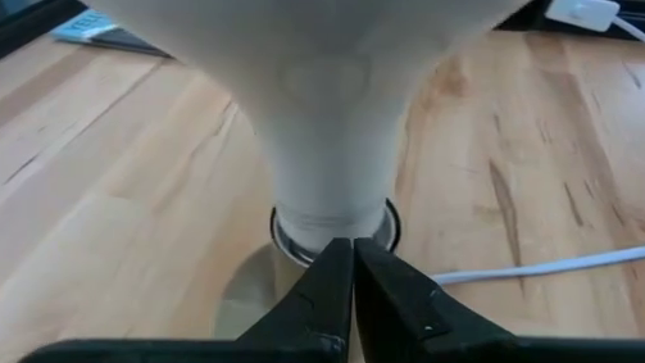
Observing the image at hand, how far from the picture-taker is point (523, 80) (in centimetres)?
35.4

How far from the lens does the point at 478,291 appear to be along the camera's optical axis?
0.667ft

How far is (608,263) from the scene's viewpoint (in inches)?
8.53

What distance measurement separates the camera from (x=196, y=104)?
319 millimetres

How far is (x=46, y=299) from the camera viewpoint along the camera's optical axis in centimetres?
19.6

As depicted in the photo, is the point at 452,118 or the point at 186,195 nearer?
the point at 186,195

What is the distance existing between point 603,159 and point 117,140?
33.1cm

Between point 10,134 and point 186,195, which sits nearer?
point 186,195

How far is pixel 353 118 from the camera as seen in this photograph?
95 millimetres

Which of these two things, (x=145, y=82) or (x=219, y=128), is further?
(x=145, y=82)

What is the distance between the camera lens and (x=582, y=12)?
394mm

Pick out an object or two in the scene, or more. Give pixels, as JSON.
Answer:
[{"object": "socket", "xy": [287, 272]}]

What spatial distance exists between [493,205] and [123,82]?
0.298m

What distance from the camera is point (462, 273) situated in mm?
210

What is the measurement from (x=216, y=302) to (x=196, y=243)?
0.039 m

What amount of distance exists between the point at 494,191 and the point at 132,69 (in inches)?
12.07

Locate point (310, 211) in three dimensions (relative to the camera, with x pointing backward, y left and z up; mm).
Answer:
(-122, 3, -9)

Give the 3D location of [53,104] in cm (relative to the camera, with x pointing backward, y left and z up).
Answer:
(-31.7, 20.9, 6.0)
